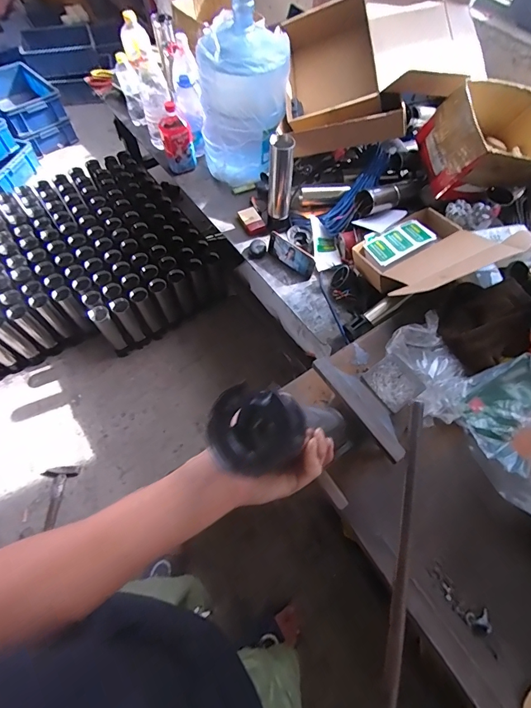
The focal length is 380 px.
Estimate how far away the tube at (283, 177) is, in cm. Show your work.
Endpoints: (283, 133), (278, 222)
Actual size ≈ 25.1 cm
Size in the image = √((283 − 278)² + (222 − 133)²) = 89 px
Distance from the camera = focal length × actual size ÷ size in the image = 380 × 25.1 ÷ 89 = 107.2 cm
